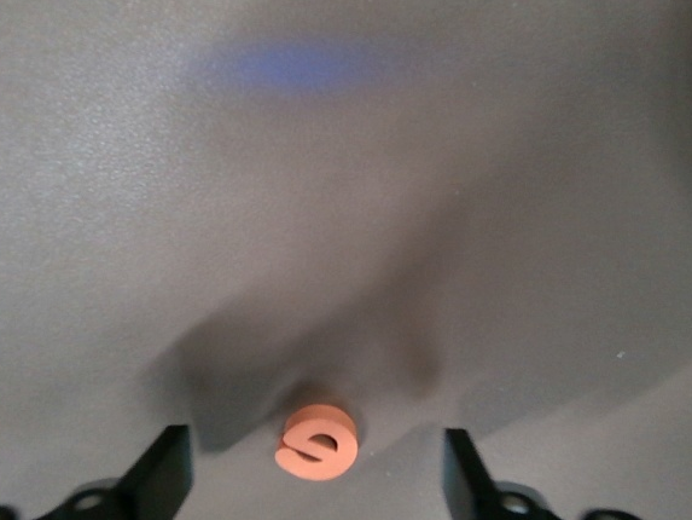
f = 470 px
the spot at pixel x=172, y=237 z distance from camera	13.2 cm
depth of the spot at pixel x=227, y=432	15.6 cm
distance from camera to the spot at pixel x=638, y=364	15.2 cm
the spot at pixel x=11, y=148 depth estimate	12.3 cm
the spot at pixel x=481, y=360 ↔ the spot at pixel x=594, y=272 distance	4.4 cm
